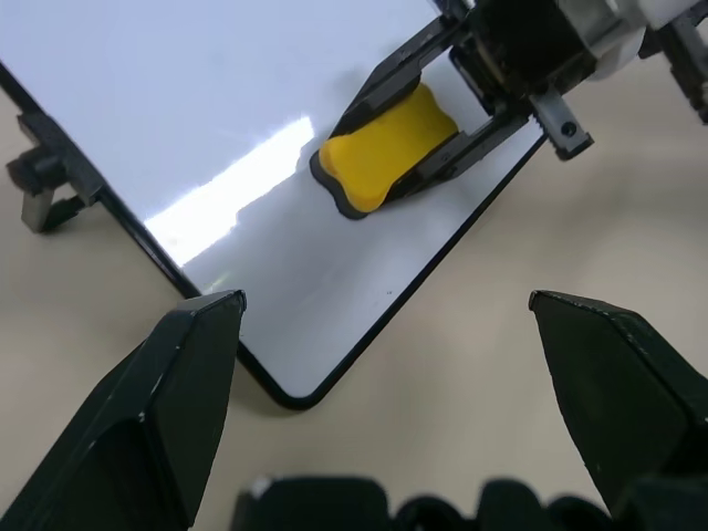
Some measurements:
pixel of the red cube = Red cube not visible.
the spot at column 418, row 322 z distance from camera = 199 millimetres.
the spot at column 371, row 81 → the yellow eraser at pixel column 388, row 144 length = 25 millimetres.
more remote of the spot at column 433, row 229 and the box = Can't see any box.
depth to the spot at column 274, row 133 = 181 millimetres.
